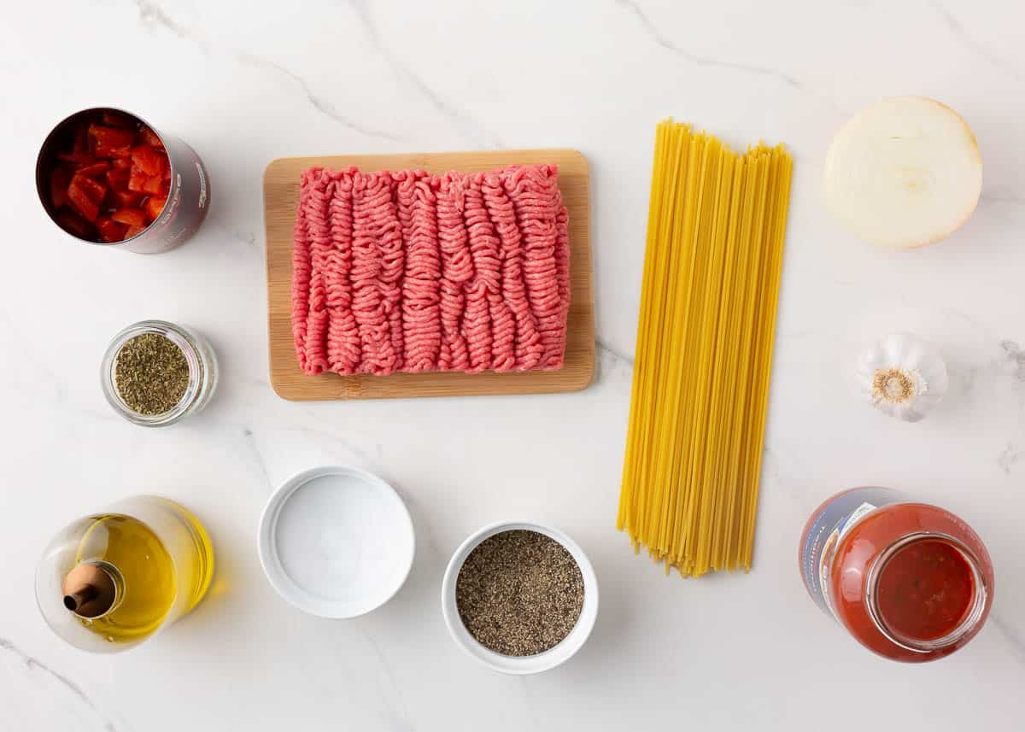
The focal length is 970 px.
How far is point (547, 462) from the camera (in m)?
0.577
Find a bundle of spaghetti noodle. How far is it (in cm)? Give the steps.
Location: (703, 351)
Endpoints: (685, 575), (718, 142)
Apparent span = √((718 - 685)² + (575 - 142)²) = 434 px
True span ≈ 25.3 cm
Distance = focal length × true span / apparent span = 970 × 25.3 / 434 = 56.5 cm
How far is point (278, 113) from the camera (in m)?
0.573
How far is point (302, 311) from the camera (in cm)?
54.9
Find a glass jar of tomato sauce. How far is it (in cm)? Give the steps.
Location: (897, 572)
Endpoints: (809, 521), (981, 623)
Apparent span = √((981 - 809)² + (623 - 521)²) = 200 px
True span ≈ 10.0 cm
Distance = focal length × true span / apparent span = 970 × 10.0 / 200 = 48.5 cm
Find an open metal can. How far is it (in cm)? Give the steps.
Location: (175, 203)
Endpoints: (40, 148), (204, 215)
Apparent span = √((204 - 40)² + (215 - 148)²) = 177 px
True span ≈ 9.8 cm
Distance = focal length × true span / apparent span = 970 × 9.8 / 177 = 53.7 cm
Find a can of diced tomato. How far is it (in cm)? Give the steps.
Location: (120, 183)
Endpoints: (40, 149), (204, 215)
Apparent span = √((204 - 40)² + (215 - 149)²) = 177 px
True span ≈ 9.7 cm
Distance = focal length × true span / apparent span = 970 × 9.7 / 177 = 53.2 cm
